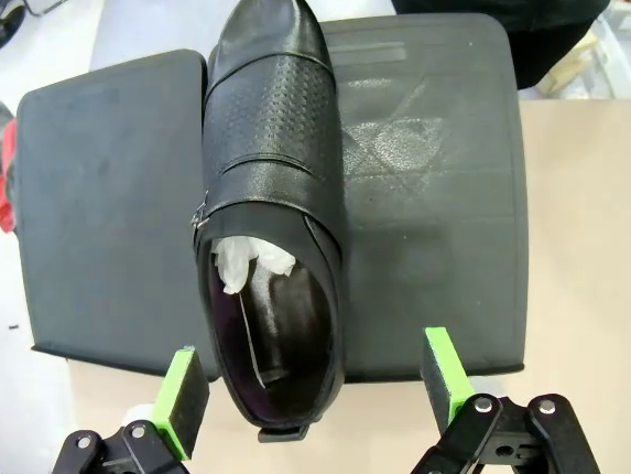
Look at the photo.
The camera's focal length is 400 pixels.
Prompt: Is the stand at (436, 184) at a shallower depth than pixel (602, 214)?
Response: Yes

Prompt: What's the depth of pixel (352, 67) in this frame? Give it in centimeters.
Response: 25.3 centimeters

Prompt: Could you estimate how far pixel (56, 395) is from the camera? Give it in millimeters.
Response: 1393 millimeters

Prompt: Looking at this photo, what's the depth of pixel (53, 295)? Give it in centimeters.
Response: 31.0 centimeters

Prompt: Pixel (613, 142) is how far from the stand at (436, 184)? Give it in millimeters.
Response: 237 millimeters

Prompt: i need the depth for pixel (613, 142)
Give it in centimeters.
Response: 31.4 centimeters

